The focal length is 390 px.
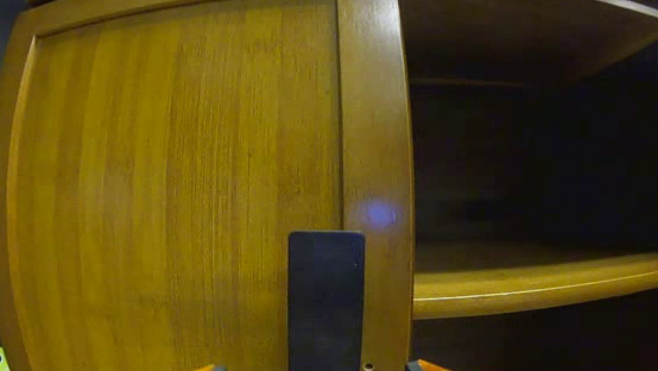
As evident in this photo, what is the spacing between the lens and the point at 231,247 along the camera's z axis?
0.192 m

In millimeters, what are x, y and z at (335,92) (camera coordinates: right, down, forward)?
(4, -56, 196)

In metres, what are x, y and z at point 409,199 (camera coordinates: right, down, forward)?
(0.040, 0.008, 0.187)

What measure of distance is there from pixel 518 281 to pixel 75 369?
0.300 m

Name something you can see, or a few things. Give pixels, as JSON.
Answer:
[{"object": "bare inner shelf", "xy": [563, 277]}]

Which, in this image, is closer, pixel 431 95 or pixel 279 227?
pixel 279 227

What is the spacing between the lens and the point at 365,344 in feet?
0.590

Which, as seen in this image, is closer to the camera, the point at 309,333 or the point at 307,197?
the point at 309,333

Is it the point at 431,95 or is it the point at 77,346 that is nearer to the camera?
the point at 77,346

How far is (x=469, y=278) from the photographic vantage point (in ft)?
0.751

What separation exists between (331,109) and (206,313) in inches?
5.59

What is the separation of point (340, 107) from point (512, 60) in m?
0.311

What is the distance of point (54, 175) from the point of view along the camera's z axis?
194mm

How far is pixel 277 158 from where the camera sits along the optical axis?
0.194m

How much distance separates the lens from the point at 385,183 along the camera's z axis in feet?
0.618

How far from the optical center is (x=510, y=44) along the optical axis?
1.103ft

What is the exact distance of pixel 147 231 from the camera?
7.57 inches

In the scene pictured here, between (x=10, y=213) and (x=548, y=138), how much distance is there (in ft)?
2.061
